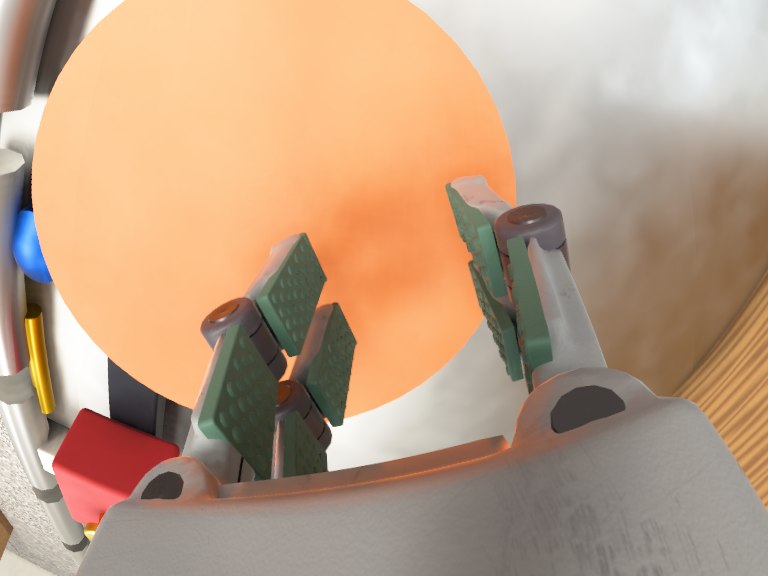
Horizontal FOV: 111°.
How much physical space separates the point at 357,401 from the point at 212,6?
202mm

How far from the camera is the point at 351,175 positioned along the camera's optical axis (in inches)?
5.95

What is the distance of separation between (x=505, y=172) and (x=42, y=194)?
0.705 feet

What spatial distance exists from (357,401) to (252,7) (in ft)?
0.642

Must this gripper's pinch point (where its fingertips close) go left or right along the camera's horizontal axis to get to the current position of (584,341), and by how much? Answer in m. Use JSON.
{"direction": "right", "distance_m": 0.024}

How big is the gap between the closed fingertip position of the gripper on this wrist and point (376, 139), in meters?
0.060

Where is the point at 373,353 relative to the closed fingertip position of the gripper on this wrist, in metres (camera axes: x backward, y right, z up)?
(-0.068, -0.010, -0.031)

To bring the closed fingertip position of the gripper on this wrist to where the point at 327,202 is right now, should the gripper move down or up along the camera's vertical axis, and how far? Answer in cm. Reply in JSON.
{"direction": "up", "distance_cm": 3.6}

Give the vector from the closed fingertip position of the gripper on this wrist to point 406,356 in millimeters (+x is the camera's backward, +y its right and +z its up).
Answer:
(-71, 7, -33)

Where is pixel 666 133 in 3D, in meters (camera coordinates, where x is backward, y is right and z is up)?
(-0.265, 0.244, 0.133)

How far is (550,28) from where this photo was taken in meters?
0.224

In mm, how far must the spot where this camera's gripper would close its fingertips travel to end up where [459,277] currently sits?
58

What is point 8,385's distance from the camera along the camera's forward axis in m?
0.306

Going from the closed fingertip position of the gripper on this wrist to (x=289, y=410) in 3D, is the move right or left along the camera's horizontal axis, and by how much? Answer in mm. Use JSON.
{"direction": "left", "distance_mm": 30}

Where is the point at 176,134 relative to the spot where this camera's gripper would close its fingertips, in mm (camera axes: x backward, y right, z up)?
(-6, -87, 62)

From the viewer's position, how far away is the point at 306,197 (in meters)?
0.154

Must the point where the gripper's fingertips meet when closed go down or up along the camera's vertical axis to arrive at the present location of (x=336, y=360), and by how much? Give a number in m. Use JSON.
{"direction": "down", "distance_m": 0.023}

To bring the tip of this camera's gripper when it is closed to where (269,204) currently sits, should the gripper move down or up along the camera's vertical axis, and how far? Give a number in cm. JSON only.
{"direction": "up", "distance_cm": 3.5}

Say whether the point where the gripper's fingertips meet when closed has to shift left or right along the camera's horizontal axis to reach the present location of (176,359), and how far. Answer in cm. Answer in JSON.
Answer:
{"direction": "left", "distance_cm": 11.6}

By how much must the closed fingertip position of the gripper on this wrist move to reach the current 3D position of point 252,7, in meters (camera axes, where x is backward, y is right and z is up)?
(0.015, -0.052, 0.103)
